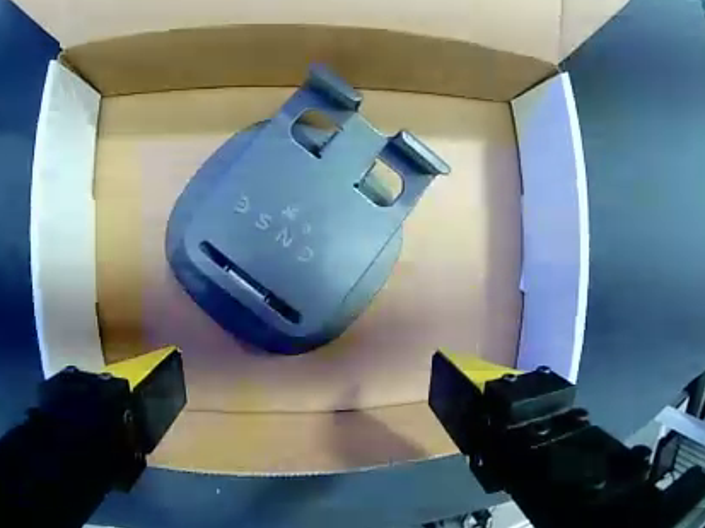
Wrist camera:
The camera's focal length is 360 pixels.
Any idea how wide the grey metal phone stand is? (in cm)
7.7 cm
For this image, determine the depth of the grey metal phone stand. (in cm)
11.2 cm
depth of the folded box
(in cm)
11.8 cm
